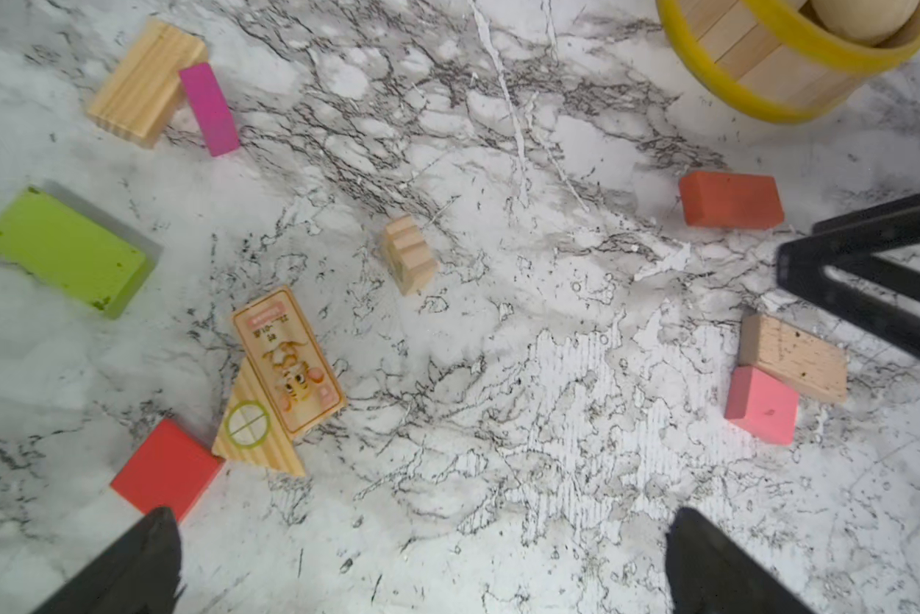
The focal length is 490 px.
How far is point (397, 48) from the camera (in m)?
0.30
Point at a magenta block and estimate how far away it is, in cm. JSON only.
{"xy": [210, 108], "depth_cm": 23.2}
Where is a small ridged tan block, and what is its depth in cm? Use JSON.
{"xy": [409, 254], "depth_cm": 23.3}
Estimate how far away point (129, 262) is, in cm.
22.0
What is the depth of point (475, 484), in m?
0.24
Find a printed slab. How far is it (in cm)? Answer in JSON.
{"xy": [287, 362], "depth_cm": 22.3}
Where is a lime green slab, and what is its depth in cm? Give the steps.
Position in the image: (67, 252)
Edges: (3, 212), (135, 291)
Size in the image = √((135 - 3)² + (291 - 212)²) = 154 px
Physical size ≈ 6.4 cm
Depth = focal length · physical size / size in the image = 490 · 6.4 / 154 = 20.4 cm
